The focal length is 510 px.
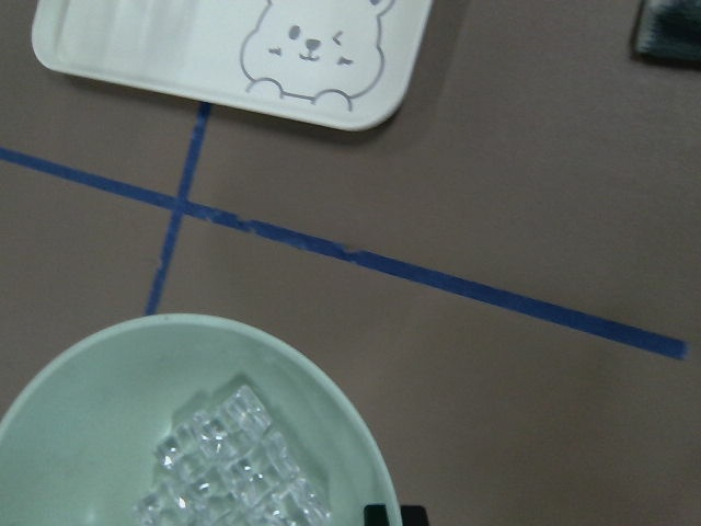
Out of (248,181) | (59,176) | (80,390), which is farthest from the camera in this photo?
(59,176)

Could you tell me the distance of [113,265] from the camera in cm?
37.5

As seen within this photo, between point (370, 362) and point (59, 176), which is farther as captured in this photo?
point (59, 176)

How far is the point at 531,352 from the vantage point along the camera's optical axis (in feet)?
0.928

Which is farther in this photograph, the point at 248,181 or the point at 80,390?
the point at 248,181

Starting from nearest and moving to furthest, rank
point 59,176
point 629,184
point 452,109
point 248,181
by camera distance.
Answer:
1. point 629,184
2. point 452,109
3. point 248,181
4. point 59,176

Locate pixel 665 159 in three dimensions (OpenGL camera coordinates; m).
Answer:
(0.165, 0.054, -0.266)

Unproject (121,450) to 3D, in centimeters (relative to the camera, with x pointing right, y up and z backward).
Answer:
(-8.5, -7.0, -18.6)

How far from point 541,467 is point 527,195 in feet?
0.496

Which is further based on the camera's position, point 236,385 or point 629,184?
point 629,184

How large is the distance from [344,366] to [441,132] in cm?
15.5

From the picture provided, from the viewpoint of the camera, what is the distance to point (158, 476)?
0.190 m

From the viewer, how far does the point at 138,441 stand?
18.8 cm

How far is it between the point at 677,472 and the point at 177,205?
34.2cm

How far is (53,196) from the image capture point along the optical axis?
0.397 meters

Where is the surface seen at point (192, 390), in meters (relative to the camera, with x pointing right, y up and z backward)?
(-0.060, -0.048, -0.189)

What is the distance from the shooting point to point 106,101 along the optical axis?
0.383 m

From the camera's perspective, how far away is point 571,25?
283 millimetres

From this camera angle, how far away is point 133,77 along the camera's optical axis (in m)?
0.372

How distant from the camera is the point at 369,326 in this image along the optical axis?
0.312 meters

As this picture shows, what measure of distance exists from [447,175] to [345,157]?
0.217ft

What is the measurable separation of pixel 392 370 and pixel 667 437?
148 millimetres

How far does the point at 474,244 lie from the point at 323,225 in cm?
9.5
